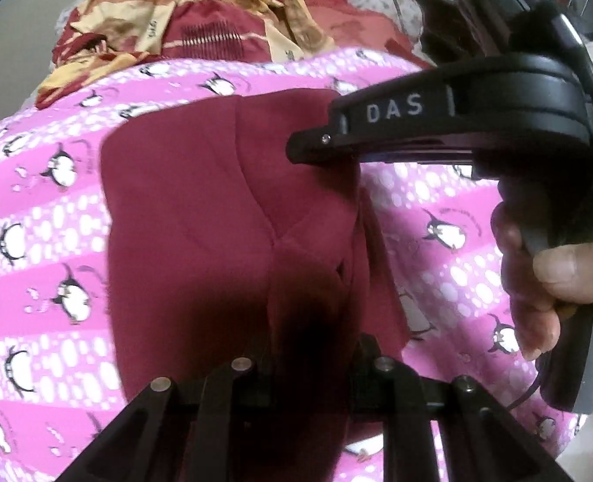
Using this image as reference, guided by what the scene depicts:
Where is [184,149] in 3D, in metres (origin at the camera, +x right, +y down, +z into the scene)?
(-0.080, -0.064, 0.170)

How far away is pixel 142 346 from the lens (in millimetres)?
130

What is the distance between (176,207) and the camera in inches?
6.25

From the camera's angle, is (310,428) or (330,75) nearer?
(310,428)

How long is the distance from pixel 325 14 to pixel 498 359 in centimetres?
89.4

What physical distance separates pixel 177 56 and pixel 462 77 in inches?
26.64

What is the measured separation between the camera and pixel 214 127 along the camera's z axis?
173mm

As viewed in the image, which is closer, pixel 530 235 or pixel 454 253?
pixel 530 235

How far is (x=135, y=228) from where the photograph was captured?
15.4cm

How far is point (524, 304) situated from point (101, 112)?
0.41m

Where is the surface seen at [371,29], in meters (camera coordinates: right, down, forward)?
(0.212, -0.635, 0.595)

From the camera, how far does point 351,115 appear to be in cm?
7.4

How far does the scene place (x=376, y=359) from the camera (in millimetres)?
76

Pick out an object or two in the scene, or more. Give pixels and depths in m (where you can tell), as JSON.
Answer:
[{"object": "small maroon garment", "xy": [195, 228], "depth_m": 0.154}, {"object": "pink penguin-print sheet", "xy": [46, 255]}]

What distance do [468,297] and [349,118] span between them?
237mm

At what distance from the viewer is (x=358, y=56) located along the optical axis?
38.5cm

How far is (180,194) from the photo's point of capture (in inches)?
6.36

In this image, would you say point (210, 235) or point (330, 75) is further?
point (330, 75)
